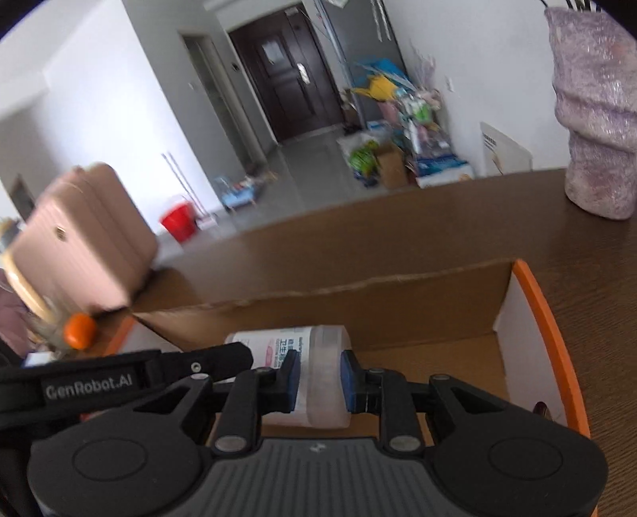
more remote of the spot at pixel (337, 464) and the spot at pixel (322, 108): The spot at pixel (322, 108)
distance camera to the spot at pixel (203, 206): 266.0 cm
far object the spot at pixel (399, 301) vs the spot at pixel (319, 487): The spot at pixel (399, 301)
nearer the camera, the spot at pixel (211, 355) or the spot at pixel (185, 398): The spot at pixel (185, 398)
real distance the spot at pixel (203, 206) to the spot at pixel (322, 108): 246.4 cm
